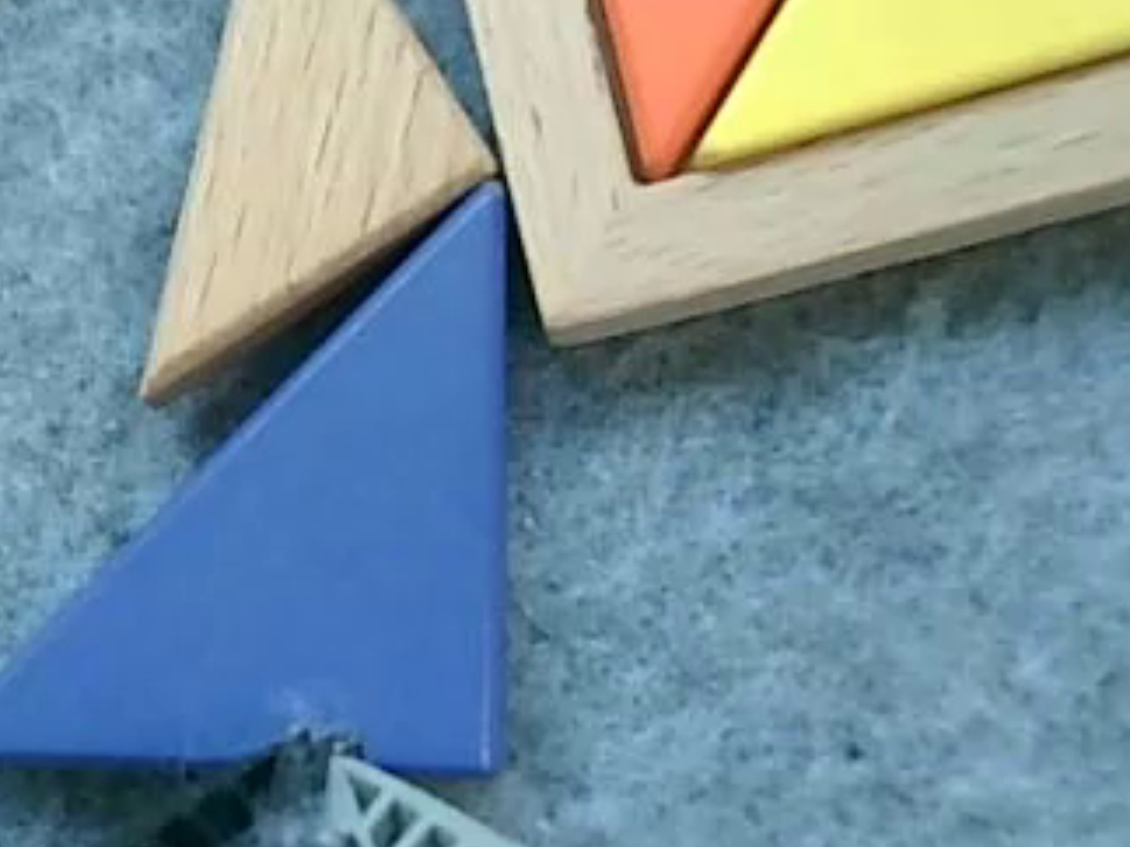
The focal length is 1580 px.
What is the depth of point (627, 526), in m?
0.128
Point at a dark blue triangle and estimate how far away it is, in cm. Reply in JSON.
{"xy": [306, 565], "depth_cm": 12.2}
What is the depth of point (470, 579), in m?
0.121
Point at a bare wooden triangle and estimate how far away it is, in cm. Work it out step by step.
Location: (306, 127)
Edges: (203, 112), (489, 179)
Span in pixels = sqrt((489 - 203)^2 + (179 - 112)^2) = 294 px
True span ≈ 2.4 cm
Depth = focal length * true span / span in pixels = 1580 * 2.4 / 294 = 12.9 cm
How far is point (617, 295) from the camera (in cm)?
12.0
